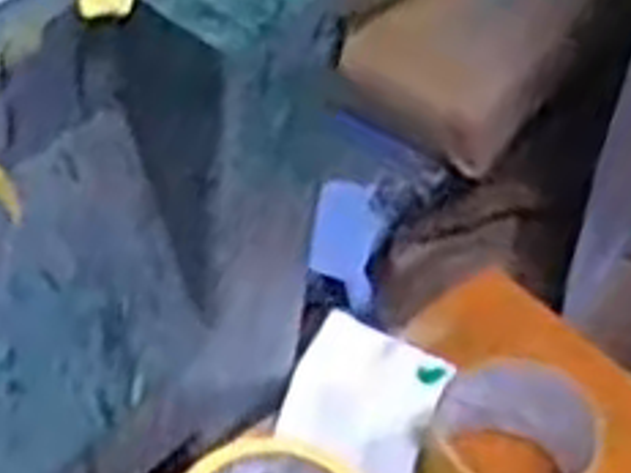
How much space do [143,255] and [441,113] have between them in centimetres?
97.5

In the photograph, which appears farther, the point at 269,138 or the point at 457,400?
the point at 457,400

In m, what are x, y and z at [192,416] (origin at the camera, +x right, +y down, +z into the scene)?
(-0.060, 0.089, 0.753)

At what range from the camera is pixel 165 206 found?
0.682 m

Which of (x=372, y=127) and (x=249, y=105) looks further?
(x=372, y=127)

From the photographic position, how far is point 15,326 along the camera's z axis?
0.642 metres

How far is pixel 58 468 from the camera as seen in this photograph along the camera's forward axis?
0.674m

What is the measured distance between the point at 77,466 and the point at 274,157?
16.5 cm

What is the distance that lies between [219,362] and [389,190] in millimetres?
943

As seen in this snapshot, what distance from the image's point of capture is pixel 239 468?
75.9 centimetres

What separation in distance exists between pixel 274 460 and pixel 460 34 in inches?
36.86

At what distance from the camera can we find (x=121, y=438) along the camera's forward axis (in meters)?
0.708

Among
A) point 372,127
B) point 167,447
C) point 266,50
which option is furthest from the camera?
point 372,127

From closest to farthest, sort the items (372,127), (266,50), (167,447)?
(266,50), (167,447), (372,127)

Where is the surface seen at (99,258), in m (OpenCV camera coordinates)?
(-0.095, 0.010, 0.677)

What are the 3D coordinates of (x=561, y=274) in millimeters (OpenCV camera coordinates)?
(260, 41, 1666)

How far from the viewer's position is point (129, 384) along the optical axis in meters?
0.696

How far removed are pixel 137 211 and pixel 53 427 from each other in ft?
0.334

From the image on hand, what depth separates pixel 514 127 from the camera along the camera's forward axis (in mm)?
1686

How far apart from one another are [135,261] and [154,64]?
0.306 ft

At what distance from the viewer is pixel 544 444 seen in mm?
786

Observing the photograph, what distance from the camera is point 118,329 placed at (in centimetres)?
68.7

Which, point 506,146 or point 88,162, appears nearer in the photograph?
point 88,162
